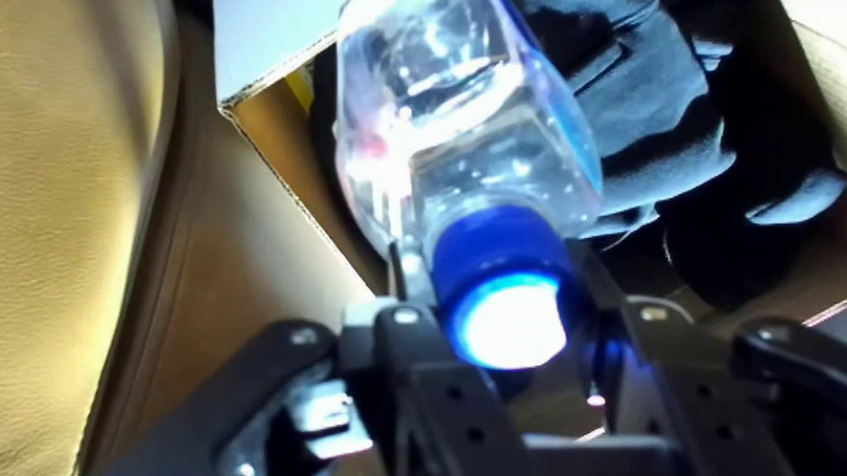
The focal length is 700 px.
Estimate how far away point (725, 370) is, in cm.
10.6
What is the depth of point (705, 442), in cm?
8.9
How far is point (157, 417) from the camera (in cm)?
28.8
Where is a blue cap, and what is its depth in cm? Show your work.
Location: (500, 266)
Edge pixels: (500, 206), (500, 367)
Size in the image = 367 - 206 = 161 px
Real size ≈ 3.6 cm
Distance = focal length · real size / size in the image = 700 · 3.6 / 161 = 15.7 cm
